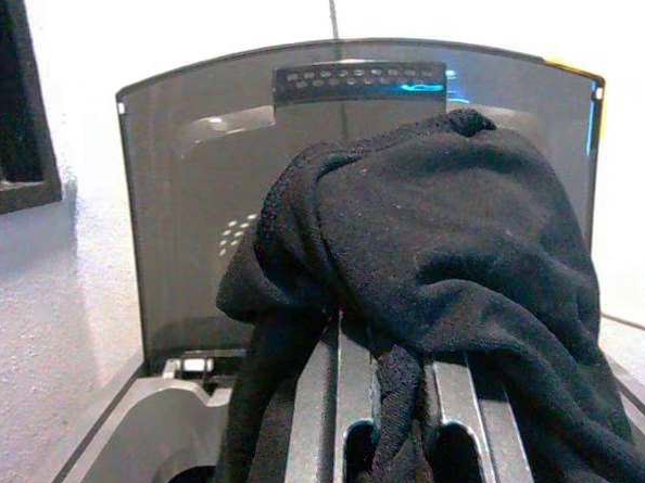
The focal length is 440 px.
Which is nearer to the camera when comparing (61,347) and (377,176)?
(377,176)

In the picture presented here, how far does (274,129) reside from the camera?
38.0cm

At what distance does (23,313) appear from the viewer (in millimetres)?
467

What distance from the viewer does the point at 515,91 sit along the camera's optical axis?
1.200 ft

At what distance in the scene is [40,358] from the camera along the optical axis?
494 mm

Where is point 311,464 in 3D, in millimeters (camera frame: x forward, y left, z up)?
(63, 2, -32)

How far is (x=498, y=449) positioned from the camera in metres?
0.07

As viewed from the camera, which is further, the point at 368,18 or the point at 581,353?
the point at 368,18

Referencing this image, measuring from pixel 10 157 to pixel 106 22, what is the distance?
0.633 feet

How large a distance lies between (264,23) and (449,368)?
0.55 meters

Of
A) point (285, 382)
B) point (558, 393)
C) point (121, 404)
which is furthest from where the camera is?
point (121, 404)

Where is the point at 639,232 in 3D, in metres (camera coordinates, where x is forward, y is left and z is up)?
(0.546, -0.399, 0.011)

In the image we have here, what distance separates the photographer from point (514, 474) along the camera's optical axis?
6.2 cm

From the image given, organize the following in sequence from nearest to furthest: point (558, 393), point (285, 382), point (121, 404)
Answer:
point (558, 393), point (285, 382), point (121, 404)

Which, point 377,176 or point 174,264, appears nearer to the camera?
point 377,176

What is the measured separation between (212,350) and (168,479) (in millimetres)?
113

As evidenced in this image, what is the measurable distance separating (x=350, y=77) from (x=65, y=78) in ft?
1.21

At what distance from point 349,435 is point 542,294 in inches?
1.99

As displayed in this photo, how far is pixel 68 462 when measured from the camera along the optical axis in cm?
31.2

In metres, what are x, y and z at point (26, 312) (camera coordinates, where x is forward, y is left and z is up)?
(0.473, 0.312, -0.074)

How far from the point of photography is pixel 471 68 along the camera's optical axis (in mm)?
362

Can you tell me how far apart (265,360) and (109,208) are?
21.36 inches

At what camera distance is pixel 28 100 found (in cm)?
47.7
